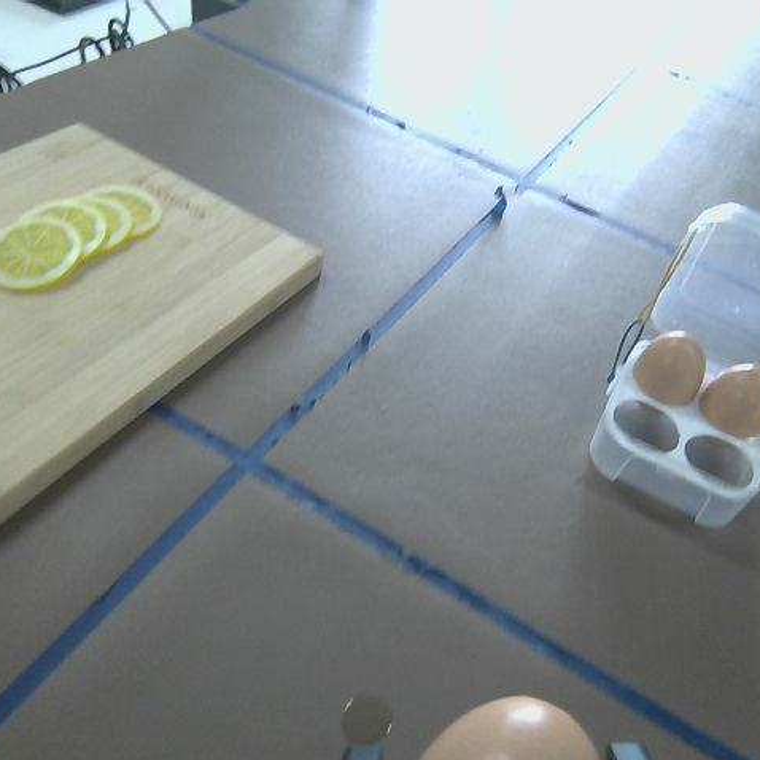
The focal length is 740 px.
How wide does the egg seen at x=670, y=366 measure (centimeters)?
3.8 cm

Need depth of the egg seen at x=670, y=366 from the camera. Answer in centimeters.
43.2 cm

